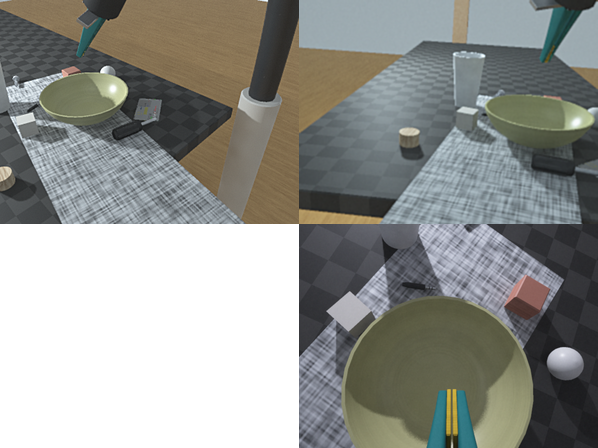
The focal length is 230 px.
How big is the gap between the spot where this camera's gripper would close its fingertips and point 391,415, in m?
0.137

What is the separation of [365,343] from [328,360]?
2.64 inches

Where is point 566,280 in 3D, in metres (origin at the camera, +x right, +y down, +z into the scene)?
(0.170, -0.080, 0.331)

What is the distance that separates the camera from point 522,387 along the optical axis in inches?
9.43

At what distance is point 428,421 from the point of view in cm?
25.5

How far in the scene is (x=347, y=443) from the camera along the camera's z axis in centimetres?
24.2

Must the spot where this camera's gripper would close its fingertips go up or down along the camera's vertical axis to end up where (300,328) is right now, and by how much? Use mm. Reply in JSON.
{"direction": "up", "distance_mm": 43}

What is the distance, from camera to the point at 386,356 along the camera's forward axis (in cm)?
25.0

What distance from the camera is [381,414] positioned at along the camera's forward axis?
0.774 ft

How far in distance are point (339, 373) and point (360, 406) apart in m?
0.058

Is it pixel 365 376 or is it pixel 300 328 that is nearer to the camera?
pixel 365 376

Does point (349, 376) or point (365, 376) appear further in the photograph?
point (365, 376)

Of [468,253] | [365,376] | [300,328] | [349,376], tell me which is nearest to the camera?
[349,376]

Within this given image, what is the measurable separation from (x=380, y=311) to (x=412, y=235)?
0.100 m

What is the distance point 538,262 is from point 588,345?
134mm

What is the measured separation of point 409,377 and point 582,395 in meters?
0.222

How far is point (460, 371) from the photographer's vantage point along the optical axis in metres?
0.273

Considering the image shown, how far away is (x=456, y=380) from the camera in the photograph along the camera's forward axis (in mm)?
270

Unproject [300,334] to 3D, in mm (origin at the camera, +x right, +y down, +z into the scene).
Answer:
(-167, -2, 260)

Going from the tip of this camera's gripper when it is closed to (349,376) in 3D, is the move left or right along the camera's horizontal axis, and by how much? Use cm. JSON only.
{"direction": "left", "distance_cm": 9.3}

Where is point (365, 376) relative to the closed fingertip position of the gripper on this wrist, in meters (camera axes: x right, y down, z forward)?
(-0.085, 0.006, 0.100)

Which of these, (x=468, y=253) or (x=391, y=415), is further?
(x=468, y=253)

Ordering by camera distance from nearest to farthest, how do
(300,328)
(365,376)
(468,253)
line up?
1. (365,376)
2. (300,328)
3. (468,253)

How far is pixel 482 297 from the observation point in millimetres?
304

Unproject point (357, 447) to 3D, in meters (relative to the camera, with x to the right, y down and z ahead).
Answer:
(-0.077, 0.095, 0.195)

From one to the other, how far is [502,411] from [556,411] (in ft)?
0.279

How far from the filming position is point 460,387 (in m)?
0.269
